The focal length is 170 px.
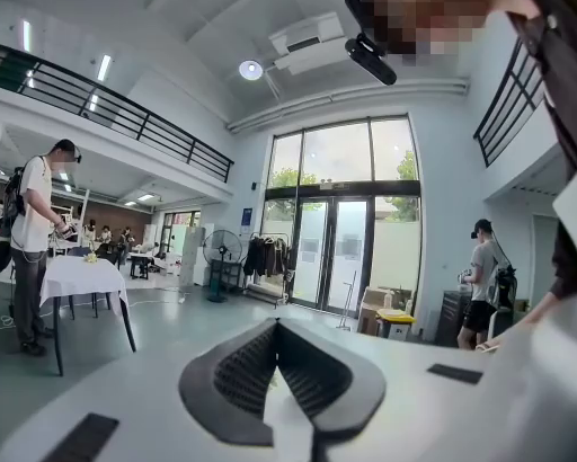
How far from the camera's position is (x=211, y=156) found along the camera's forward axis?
13.201 ft

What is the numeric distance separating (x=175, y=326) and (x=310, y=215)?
3324 mm

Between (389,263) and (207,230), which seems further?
(207,230)

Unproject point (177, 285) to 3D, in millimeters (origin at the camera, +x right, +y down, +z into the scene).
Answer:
(-2935, 1467, 3858)

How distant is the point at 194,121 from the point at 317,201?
3.787 metres

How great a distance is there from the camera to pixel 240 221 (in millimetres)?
4297

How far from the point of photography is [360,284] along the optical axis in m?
3.191

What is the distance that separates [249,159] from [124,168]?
3.154 metres

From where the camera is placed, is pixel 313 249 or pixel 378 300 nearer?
pixel 378 300

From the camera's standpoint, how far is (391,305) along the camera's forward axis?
2332 mm

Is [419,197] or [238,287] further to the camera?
[238,287]

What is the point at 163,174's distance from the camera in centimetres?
291.7

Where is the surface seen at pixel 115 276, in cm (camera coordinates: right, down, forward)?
(-146.8, 39.2, 100.9)

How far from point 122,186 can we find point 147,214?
102.13 inches

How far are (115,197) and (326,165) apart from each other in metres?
7.649

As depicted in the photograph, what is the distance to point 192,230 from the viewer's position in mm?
4559

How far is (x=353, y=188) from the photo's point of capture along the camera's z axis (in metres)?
3.471

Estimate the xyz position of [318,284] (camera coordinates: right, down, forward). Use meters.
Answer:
(0.653, 1.153, 3.569)

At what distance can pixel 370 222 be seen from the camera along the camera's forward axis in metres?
3.291

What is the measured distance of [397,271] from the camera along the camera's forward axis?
115.61 inches

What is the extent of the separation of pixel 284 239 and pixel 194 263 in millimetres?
2647
